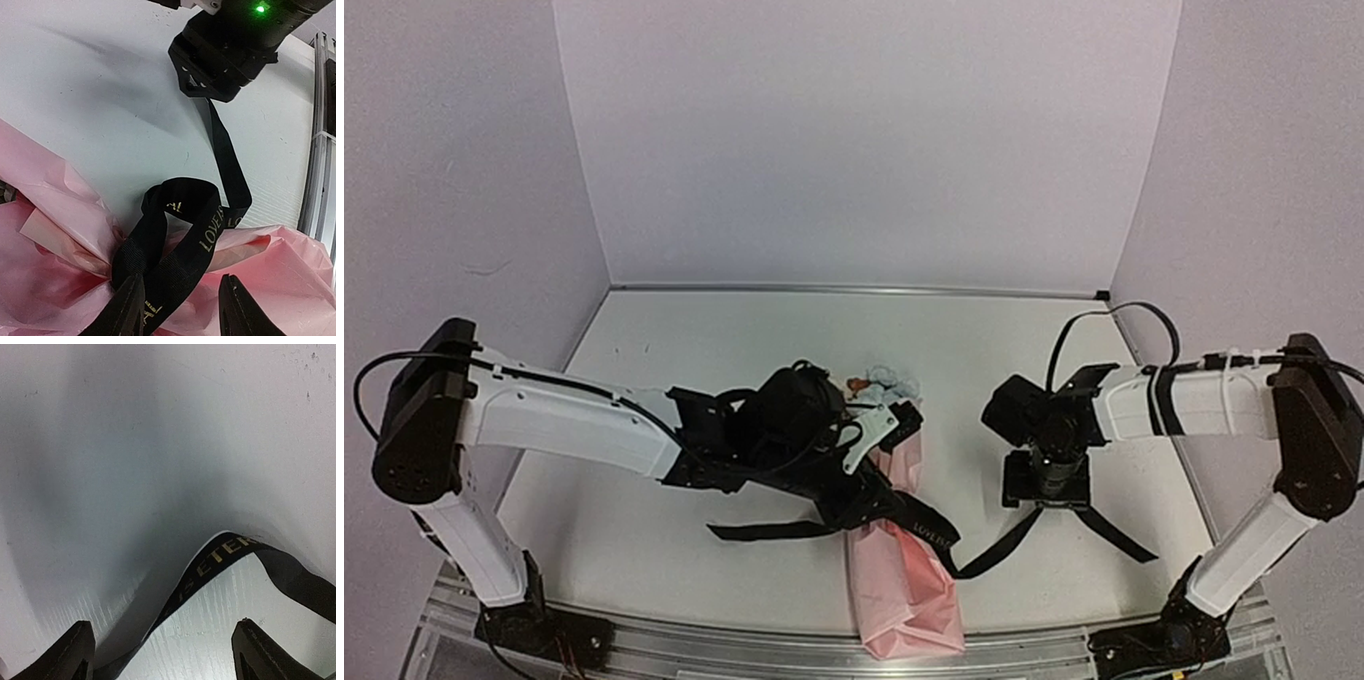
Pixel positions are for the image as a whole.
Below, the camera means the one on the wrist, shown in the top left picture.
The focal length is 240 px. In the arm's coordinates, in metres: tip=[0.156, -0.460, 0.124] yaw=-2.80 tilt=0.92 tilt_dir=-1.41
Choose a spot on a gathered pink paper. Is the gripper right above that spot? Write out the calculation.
Gathered pink paper: pixel (30, 287)
Spot straight below the gripper: (172, 281)
Offset right in the image ~ -0.084 m
Offset up in the image ~ -0.013 m
Image right, in the arm's axes = (cos(yaw), sin(yaw)) = (cos(-2.80), sin(-2.80)) = (-0.942, -0.335)
Image up, in the arm's axes = (-sin(yaw), cos(yaw)) = (0.335, -0.942)
Move = offset right * image right + offset up * image up = -0.084 * (-0.942, -0.335) + (-0.013) * (0.335, -0.942) = (0.075, 0.040) m
Goal = tip + move = (0.156, -0.460) + (0.075, 0.040) = (0.231, -0.420) m
Distance to move = sqrt(0.075**2 + 0.040**2) = 0.085 m
Lined up (within 0.02 m)? 0.085 >= 0.02, so no
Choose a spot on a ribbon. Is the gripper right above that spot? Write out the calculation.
Ribbon: pixel (227, 164)
Spot straight below the gripper: (172, 281)
Offset right in the image ~ 0.074 m
Offset up in the image ~ 0.118 m
Image right, in the arm's axes = (cos(yaw), sin(yaw)) = (cos(-2.80), sin(-2.80)) = (-0.942, -0.335)
Image up, in the arm's axes = (-sin(yaw), cos(yaw)) = (0.335, -0.942)
Move = offset right * image right + offset up * image up = 0.074 * (-0.942, -0.335) + 0.118 * (0.335, -0.942) = (-0.030, -0.136) m
Goal = tip + move = (0.156, -0.460) + (-0.030, -0.136) = (0.126, -0.596) m
Distance to move = sqrt((-0.030)**2 + (-0.136)**2) = 0.139 m
Lined up (within 0.02 m)? 0.139 >= 0.02, so no
